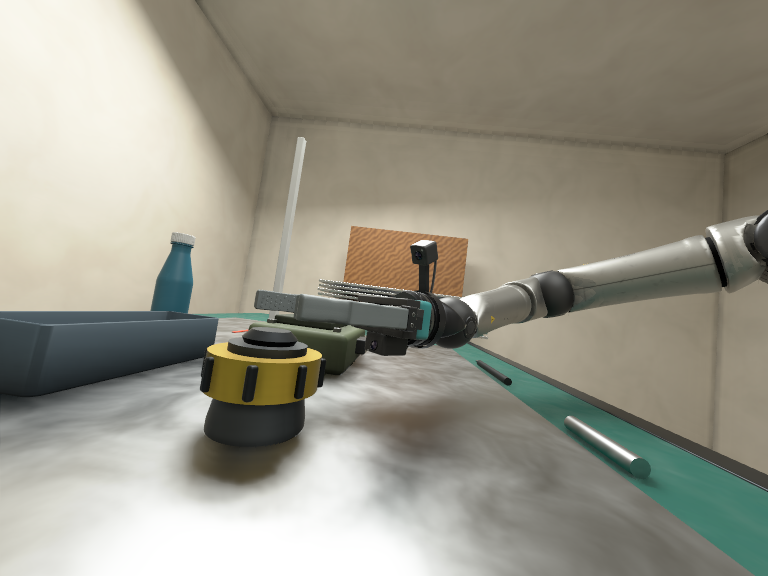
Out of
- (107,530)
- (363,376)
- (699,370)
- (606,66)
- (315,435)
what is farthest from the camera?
(699,370)

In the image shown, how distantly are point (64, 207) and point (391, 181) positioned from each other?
2075 millimetres

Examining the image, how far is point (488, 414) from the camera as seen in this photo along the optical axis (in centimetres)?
29.6

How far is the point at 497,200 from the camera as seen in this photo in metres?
2.474

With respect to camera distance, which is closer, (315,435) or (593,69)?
(315,435)

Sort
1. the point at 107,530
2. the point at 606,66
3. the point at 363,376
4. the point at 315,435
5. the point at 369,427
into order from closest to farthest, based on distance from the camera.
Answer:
the point at 107,530, the point at 315,435, the point at 369,427, the point at 363,376, the point at 606,66

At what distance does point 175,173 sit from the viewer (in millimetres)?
1695

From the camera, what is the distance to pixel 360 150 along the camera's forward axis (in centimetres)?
259.1

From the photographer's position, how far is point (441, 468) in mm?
179

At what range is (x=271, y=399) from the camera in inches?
6.90

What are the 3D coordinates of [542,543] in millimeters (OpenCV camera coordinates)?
(73, 117, 128)

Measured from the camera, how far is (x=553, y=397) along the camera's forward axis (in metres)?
0.452

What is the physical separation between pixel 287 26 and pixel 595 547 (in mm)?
2522

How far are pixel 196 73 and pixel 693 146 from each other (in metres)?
3.847

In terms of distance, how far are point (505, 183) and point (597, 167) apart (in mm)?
803

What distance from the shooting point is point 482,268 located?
243.3cm

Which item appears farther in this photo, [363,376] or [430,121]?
[430,121]

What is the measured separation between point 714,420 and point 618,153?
232.3 cm

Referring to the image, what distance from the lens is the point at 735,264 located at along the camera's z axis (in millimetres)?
355

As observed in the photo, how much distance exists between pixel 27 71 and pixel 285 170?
5.493ft

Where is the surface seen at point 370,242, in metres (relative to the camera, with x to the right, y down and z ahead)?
(-0.111, -0.373, 2.278)

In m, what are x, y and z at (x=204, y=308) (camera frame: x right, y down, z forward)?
(-1.351, 0.154, 2.091)

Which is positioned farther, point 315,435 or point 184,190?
point 184,190
